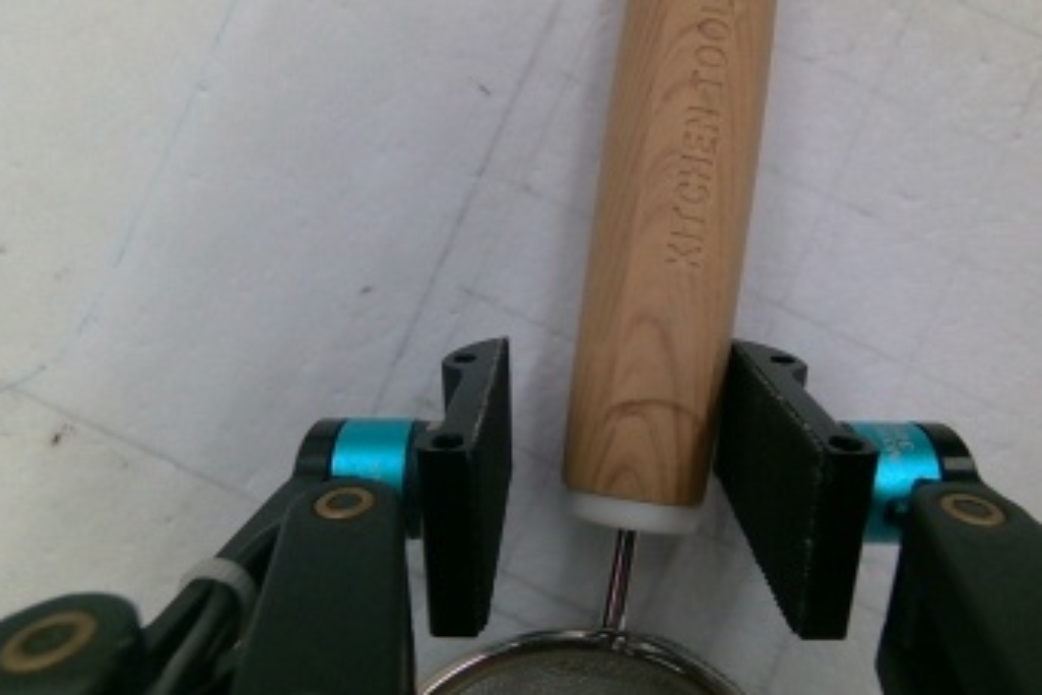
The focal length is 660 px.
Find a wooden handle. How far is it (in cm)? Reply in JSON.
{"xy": [680, 144], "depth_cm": 9.5}
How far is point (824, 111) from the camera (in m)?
0.109
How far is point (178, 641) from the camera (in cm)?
5.8
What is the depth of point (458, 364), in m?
0.086
